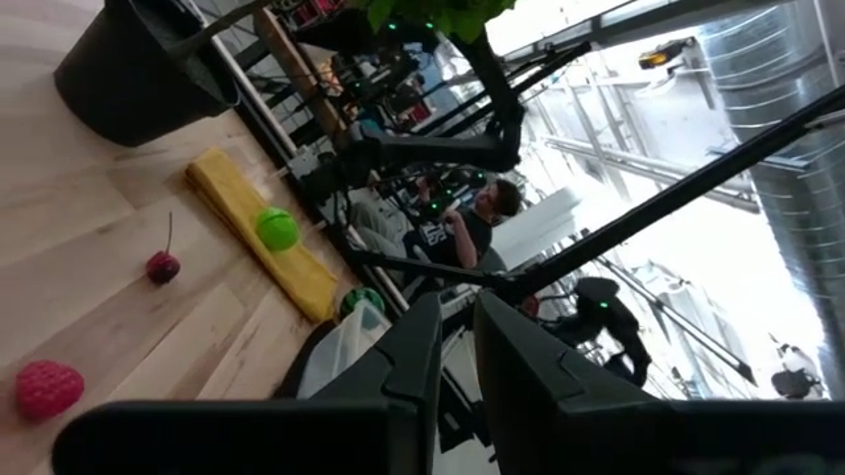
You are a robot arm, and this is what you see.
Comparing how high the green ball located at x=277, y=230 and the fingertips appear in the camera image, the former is higher.
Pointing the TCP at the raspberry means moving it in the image down.
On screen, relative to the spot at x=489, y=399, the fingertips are higher.
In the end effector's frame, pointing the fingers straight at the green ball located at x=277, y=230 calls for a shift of 18.5 cm to the left and 10.3 cm down.
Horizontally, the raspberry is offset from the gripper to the left.
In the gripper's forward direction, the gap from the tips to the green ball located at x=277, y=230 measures 37.9 cm.
